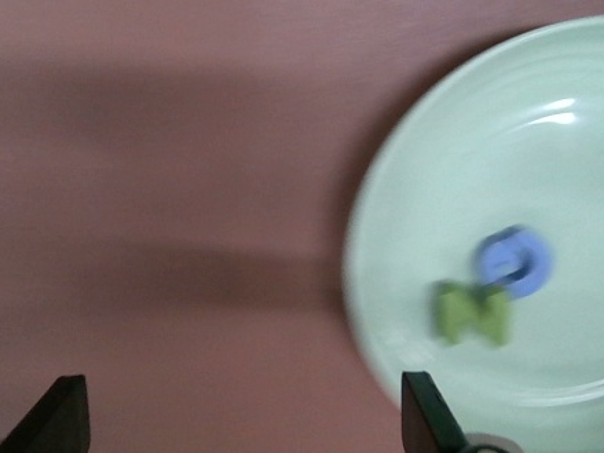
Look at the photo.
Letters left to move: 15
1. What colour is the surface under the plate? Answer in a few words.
Reddish brown
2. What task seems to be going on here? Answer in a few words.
Moving toy letters with a gripper
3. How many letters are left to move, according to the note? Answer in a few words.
15 letters
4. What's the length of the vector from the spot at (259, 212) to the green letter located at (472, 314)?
10.6 centimetres.
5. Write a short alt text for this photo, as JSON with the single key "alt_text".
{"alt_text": "A blurry view from above of a pale green plate holding a green letter and a round blue letter, with dark gripper fingers at the bottom edge."}
